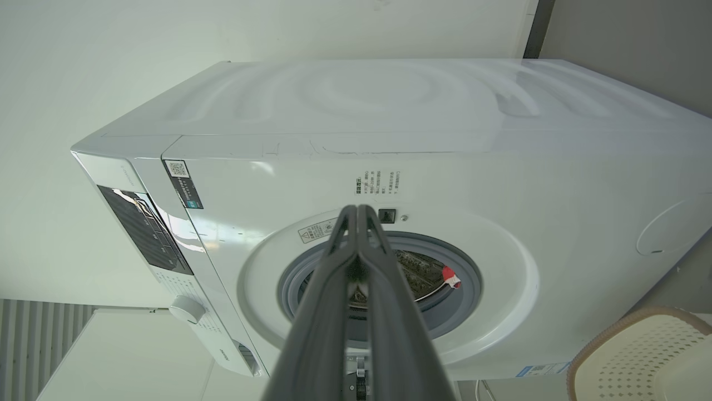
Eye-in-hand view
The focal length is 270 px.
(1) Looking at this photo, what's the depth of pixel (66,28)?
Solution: 28.2 inches
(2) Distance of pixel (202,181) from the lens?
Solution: 11.8 inches
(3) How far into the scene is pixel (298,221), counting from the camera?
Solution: 13.1 inches
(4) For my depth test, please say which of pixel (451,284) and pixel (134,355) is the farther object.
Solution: pixel (134,355)
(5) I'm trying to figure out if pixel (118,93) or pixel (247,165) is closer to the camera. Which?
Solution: pixel (247,165)
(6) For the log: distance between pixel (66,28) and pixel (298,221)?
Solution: 38.2 inches
